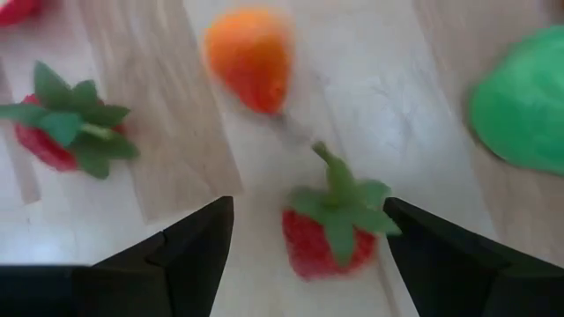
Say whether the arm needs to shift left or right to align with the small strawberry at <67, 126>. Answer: Left.
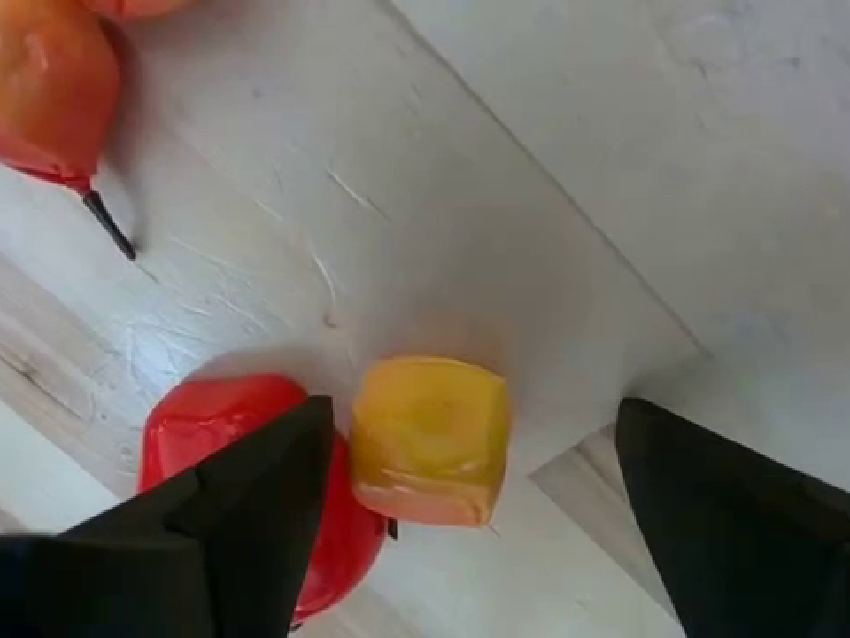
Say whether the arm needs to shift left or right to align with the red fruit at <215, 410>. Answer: Left.
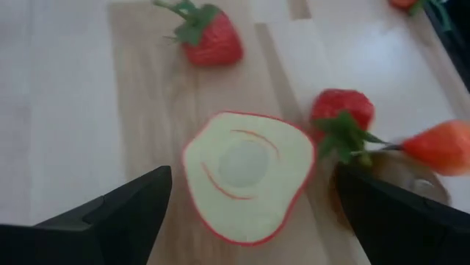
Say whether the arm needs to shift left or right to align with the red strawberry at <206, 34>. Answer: Left.
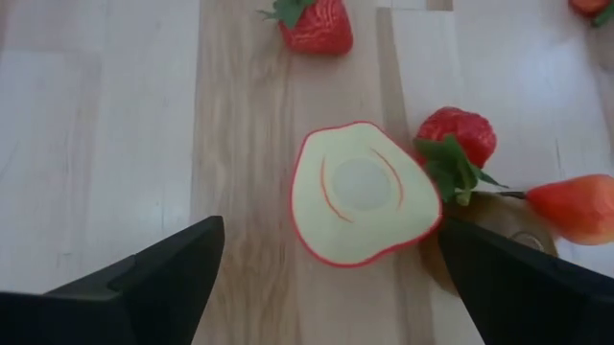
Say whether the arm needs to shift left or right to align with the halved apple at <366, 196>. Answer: Right.
